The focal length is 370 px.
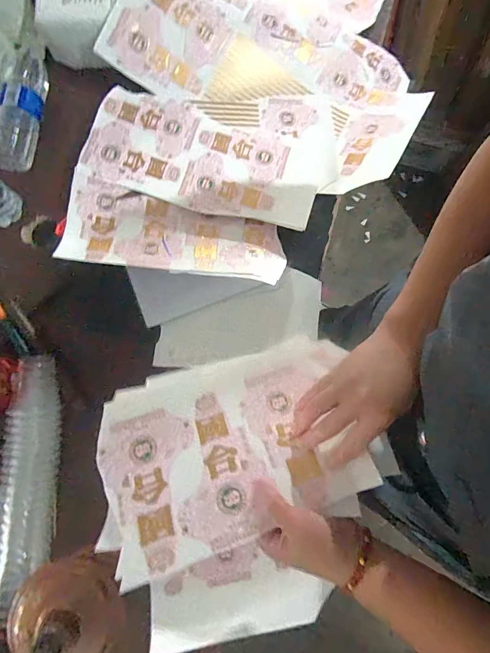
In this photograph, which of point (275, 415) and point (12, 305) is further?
point (12, 305)

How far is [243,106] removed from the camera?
60.1 cm

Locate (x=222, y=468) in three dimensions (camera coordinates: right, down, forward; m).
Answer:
(-0.022, 0.145, 0.393)

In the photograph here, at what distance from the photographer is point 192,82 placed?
569mm

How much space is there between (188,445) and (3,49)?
2.156 ft

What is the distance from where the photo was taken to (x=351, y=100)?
0.633 metres

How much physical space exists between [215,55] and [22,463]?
2.147 feet

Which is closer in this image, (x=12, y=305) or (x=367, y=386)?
(x=367, y=386)

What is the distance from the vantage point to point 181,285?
0.567 metres

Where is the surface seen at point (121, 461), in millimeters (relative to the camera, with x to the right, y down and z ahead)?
(-127, 139, 399)

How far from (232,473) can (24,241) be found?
472mm

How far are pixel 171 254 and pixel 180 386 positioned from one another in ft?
0.675

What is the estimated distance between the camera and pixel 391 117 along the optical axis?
0.601 meters

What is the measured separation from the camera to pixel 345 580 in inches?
13.42

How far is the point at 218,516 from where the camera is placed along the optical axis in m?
0.370

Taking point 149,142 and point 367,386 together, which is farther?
point 149,142

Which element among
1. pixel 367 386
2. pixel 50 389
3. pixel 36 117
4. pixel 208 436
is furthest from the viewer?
pixel 36 117

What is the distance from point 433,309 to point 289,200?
310 millimetres

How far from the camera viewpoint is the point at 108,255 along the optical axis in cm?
52.4

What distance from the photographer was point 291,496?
374 mm

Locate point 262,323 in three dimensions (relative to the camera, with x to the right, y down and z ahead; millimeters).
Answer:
(29, -6, 584)

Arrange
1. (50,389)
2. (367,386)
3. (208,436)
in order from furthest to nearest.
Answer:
(50,389) → (208,436) → (367,386)

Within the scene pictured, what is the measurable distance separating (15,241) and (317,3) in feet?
2.176
